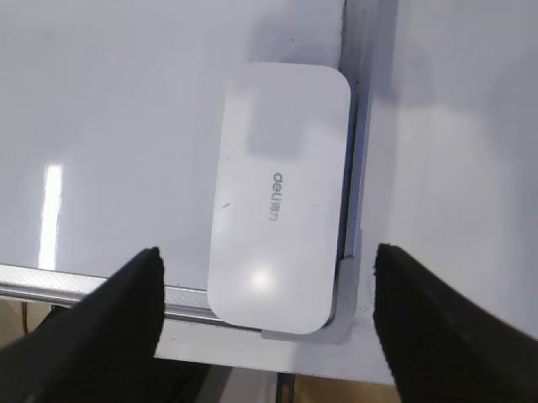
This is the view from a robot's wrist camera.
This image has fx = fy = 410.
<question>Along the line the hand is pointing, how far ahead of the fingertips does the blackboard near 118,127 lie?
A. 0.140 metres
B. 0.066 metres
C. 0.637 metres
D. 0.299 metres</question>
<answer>A</answer>
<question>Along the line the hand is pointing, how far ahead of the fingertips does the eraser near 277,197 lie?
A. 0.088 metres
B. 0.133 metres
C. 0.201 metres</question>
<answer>A</answer>
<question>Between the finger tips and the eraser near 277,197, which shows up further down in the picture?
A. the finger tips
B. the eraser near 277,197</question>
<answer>A</answer>
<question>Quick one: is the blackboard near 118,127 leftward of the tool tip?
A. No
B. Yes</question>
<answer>B</answer>
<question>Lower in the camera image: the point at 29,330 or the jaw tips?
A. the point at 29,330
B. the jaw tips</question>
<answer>A</answer>
